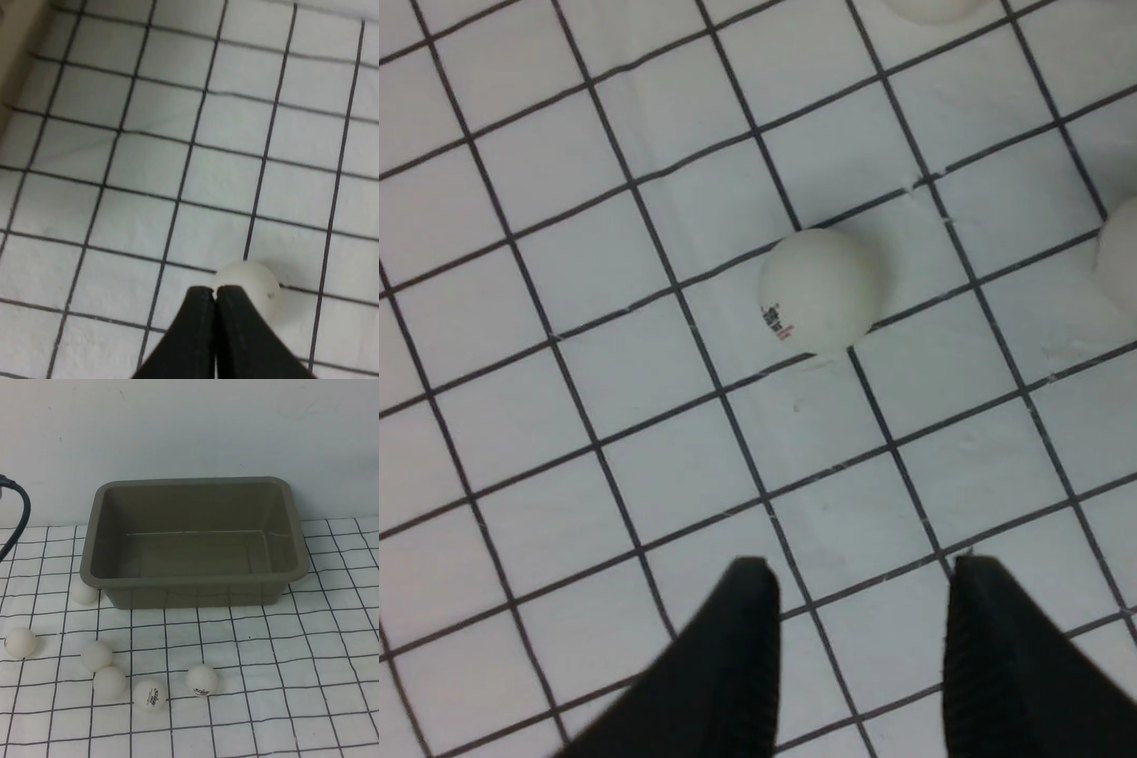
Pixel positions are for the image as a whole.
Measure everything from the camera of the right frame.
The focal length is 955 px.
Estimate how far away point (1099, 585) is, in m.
0.309
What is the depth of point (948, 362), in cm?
31.8
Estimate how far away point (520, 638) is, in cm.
32.5
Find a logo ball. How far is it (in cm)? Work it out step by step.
Location: (818, 291)
Opposite edges: (758, 291), (886, 291)
Apparent span = 886 − 758 = 128 px
Physical span ≈ 4.1 cm
Distance from the camera = focal length × physical span / apparent span = 955 × 4.1 / 128 = 30.6 cm
